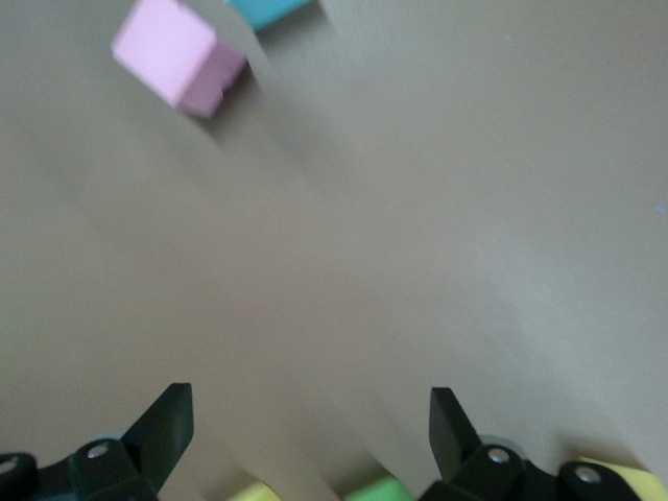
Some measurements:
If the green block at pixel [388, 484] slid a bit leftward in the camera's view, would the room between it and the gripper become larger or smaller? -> smaller
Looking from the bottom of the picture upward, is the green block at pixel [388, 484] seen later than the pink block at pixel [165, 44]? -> no
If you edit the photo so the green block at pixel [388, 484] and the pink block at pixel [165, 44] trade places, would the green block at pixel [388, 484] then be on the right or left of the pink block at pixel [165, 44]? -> left
